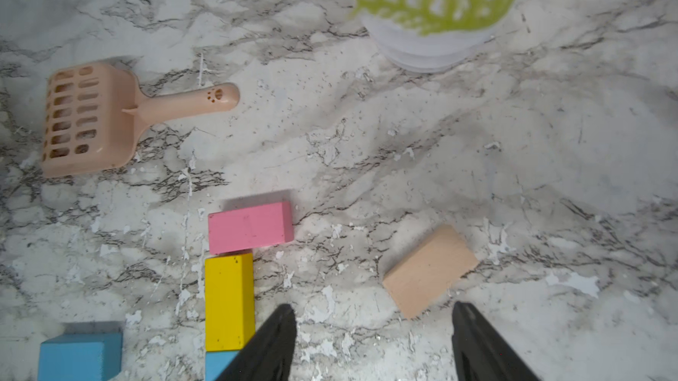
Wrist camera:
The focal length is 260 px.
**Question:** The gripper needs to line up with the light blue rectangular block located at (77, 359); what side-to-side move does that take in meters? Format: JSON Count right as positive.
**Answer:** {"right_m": -0.223}

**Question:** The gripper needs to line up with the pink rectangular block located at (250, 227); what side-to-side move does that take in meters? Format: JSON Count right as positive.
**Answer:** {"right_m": -0.089}

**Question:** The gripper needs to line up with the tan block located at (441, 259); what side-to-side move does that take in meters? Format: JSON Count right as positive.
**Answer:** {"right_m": 0.048}

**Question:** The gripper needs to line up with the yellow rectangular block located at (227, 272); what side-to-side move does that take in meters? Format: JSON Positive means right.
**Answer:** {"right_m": -0.104}

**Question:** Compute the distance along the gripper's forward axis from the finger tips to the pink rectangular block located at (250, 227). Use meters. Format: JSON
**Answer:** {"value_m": 0.091}

